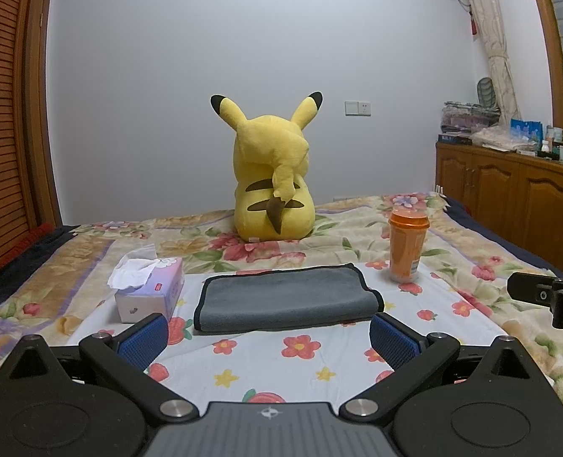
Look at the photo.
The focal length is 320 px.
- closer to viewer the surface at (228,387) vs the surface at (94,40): surface at (228,387)
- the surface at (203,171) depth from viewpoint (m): 1.81
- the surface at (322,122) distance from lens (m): 1.82
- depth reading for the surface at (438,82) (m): 1.80
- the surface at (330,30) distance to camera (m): 1.65
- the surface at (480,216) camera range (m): 1.56
